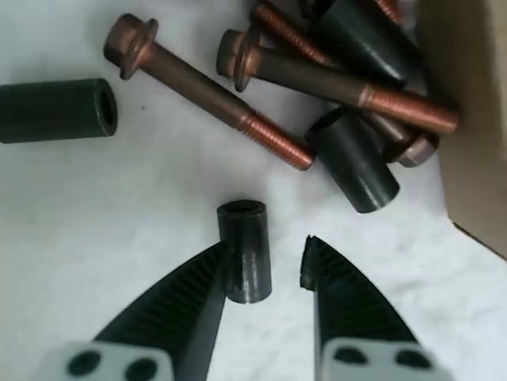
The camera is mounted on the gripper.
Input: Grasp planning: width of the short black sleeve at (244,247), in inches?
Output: 0.6 in
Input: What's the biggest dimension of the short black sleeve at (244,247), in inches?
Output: 1.6 in
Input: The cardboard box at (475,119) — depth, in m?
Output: 0.117 m
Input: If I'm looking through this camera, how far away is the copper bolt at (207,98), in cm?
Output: 12.2 cm
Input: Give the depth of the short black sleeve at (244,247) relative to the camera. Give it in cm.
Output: 13.6 cm
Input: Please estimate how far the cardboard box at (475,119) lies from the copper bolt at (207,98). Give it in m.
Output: 0.089 m
